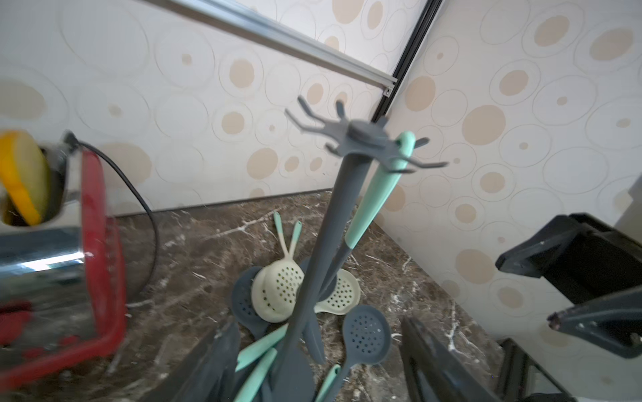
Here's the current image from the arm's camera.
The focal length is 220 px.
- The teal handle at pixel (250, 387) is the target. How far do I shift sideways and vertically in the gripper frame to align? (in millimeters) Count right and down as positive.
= -99, 291
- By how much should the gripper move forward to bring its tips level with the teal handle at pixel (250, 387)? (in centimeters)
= 11.6
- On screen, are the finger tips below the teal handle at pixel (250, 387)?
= no
